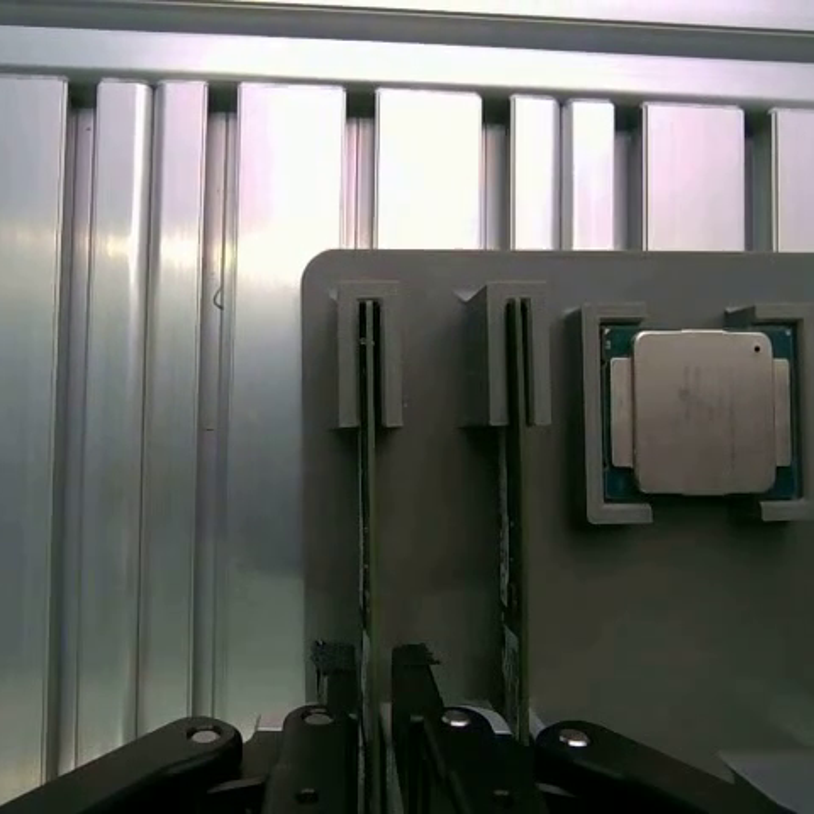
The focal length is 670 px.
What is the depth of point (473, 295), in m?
0.186
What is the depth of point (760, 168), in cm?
20.0
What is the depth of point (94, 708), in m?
0.183
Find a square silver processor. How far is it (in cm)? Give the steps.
Location: (702, 385)
Opposite edges: (702, 331), (702, 494)
Apparent size = 494 - 331 = 163 px
Physical size ~ 4.3 cm
Distance from the camera = focal length * physical size / apparent size = 670 * 4.3 / 163 = 17.7 cm
